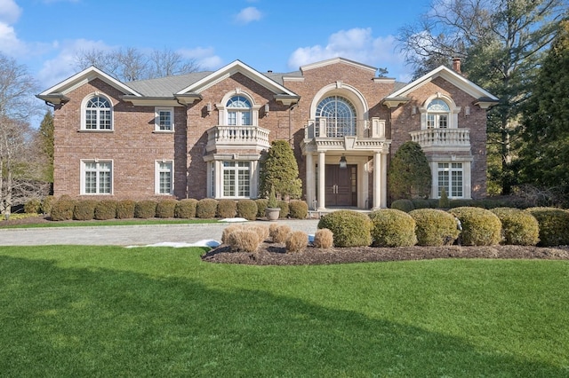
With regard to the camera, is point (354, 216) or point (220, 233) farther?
point (220, 233)

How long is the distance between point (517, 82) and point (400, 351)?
982 inches

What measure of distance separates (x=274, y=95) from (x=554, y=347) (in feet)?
57.0

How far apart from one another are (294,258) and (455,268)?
2.82 m

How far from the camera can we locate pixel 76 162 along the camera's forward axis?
752 inches

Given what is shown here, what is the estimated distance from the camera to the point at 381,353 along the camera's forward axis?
3.23 meters

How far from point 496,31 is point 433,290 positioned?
27780mm

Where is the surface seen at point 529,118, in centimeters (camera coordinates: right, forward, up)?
(1312, 1844, 379)

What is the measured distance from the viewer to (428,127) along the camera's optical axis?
1994cm

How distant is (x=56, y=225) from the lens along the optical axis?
13.8 meters

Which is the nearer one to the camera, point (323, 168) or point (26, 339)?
point (26, 339)

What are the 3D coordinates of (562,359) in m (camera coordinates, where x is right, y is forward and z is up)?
(2.54, 3.14, -1.56)

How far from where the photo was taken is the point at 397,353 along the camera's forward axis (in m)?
3.23

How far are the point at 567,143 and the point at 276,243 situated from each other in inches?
605

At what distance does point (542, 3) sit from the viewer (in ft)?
77.0

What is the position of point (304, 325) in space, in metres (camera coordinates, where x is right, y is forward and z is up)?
(0.22, 3.86, -1.53)

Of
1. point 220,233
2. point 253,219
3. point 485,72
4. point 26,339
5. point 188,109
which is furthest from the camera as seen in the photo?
point 485,72

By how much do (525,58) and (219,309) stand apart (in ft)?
90.8

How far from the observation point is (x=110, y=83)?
19062mm

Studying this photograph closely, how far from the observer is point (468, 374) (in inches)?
114

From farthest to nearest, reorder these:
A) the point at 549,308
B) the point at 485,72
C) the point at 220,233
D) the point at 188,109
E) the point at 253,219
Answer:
the point at 485,72 > the point at 188,109 > the point at 253,219 > the point at 220,233 > the point at 549,308

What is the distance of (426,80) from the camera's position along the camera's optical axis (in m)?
19.8
